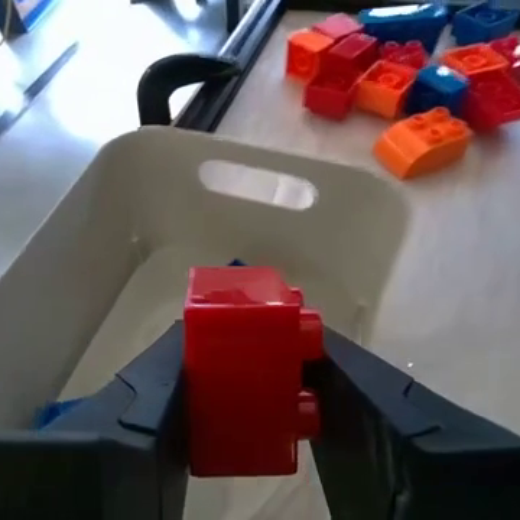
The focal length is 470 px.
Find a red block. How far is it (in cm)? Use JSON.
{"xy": [244, 367], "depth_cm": 8.1}
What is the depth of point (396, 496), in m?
0.061
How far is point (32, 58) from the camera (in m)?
2.213
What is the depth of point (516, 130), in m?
0.317
